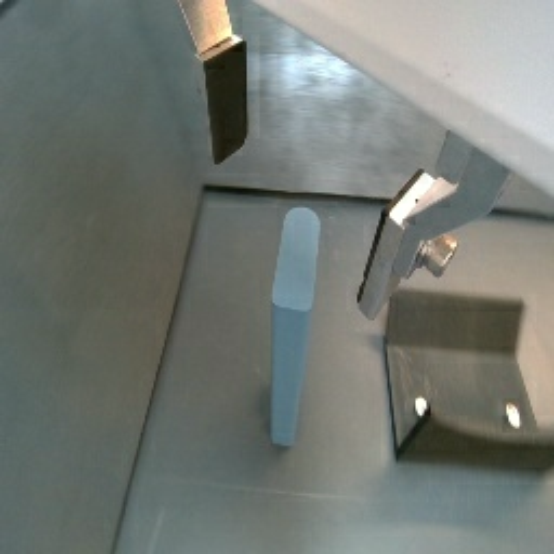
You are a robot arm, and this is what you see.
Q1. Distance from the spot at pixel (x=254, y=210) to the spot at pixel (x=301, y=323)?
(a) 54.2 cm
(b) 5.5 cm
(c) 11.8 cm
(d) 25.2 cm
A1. (d) 25.2 cm

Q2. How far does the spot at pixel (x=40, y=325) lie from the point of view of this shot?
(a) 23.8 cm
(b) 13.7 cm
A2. (a) 23.8 cm

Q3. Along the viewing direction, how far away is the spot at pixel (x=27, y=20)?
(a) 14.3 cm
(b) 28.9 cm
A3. (b) 28.9 cm

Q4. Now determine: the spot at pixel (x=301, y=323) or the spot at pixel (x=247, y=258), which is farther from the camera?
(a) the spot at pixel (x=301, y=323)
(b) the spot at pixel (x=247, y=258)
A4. (b) the spot at pixel (x=247, y=258)

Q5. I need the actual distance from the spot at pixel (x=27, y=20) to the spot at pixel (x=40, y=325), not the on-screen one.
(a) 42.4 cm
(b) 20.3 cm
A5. (b) 20.3 cm

